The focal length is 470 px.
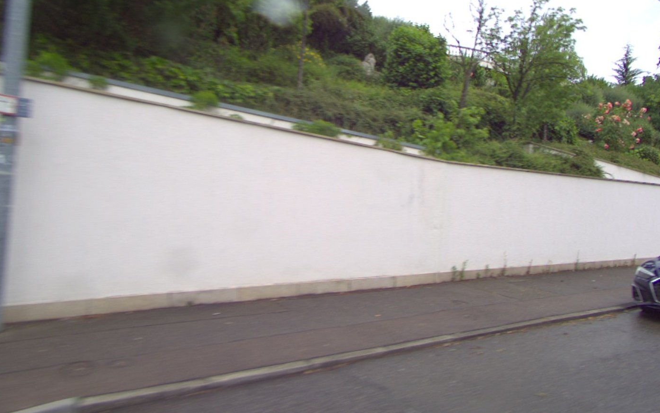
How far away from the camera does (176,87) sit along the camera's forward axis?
7.83m

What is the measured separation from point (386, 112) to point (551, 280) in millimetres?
4911

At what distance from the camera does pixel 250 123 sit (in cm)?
690

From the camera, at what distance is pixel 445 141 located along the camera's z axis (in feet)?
33.9

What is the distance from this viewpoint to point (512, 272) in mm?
10475

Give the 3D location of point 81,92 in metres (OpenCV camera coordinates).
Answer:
(-3.07, -1.35, 5.68)

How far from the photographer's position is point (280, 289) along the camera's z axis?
284 inches

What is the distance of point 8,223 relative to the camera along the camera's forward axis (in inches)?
208

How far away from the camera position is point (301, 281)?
7.46 meters

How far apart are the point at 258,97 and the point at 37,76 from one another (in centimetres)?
409

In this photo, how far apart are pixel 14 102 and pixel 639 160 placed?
20091mm

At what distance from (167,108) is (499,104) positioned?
36.9ft

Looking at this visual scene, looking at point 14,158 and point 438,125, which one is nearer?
point 14,158

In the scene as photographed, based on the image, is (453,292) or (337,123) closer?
(453,292)

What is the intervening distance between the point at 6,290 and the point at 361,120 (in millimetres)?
7242

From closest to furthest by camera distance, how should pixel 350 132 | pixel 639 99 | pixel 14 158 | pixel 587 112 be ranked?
pixel 14 158
pixel 350 132
pixel 587 112
pixel 639 99

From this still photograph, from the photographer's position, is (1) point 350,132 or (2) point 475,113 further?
(2) point 475,113

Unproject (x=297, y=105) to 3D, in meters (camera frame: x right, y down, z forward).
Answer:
(-0.66, -1.98, 9.57)

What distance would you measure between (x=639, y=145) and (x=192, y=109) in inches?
863

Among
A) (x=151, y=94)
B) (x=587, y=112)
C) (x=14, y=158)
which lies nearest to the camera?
(x=14, y=158)

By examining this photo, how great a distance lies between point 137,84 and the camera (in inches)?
267

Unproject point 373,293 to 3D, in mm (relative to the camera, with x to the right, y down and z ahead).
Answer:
(742, 1438, 8097)

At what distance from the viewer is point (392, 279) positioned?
8.45m
